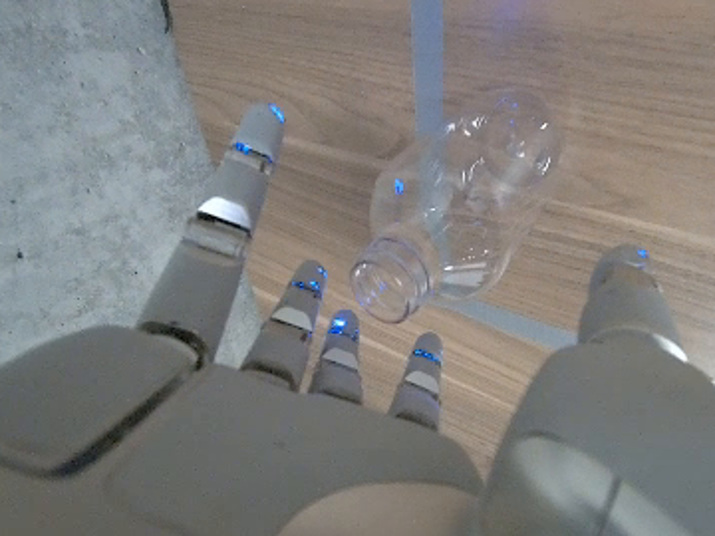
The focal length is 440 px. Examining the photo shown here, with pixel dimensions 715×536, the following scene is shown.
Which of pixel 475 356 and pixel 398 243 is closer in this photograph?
pixel 398 243

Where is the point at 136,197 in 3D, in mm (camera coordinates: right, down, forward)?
(-171, -50, 382)

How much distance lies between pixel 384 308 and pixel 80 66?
0.968ft

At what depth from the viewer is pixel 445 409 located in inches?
15.47

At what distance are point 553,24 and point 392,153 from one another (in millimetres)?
120

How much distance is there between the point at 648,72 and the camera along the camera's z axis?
0.181 meters

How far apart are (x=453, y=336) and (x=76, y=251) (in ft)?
0.938

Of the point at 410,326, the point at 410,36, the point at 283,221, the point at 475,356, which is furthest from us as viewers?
the point at 283,221

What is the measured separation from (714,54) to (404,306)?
15.9cm

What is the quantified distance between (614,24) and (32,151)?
0.349m

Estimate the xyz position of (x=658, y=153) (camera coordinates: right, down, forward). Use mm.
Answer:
(142, -50, 192)

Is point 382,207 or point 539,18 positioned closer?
point 382,207

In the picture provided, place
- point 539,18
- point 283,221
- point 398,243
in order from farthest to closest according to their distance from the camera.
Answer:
point 283,221 > point 539,18 > point 398,243

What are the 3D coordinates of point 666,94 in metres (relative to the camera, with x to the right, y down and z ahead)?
(0.136, -0.071, 0.180)

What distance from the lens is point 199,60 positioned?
0.361 m

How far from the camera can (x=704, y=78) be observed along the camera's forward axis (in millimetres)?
169

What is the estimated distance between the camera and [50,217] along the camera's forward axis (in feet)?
1.116

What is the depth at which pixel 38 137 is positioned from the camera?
12.76 inches

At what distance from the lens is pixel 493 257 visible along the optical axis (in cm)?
16.3

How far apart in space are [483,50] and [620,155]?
84 mm

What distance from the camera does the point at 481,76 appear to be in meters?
0.229

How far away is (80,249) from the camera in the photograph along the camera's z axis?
0.360 metres
